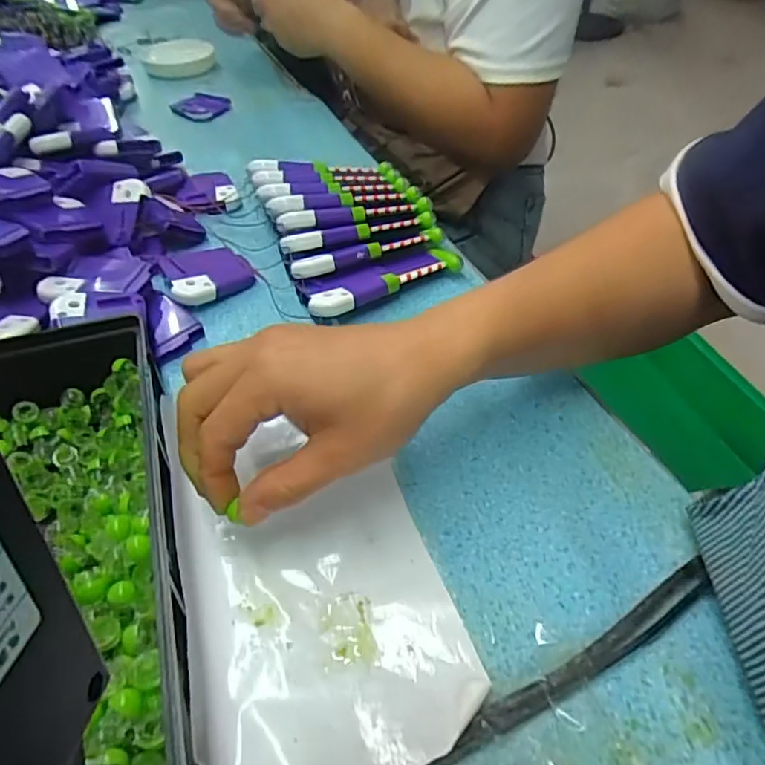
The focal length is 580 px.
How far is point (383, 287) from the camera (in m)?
0.402
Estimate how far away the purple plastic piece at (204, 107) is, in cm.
66.8
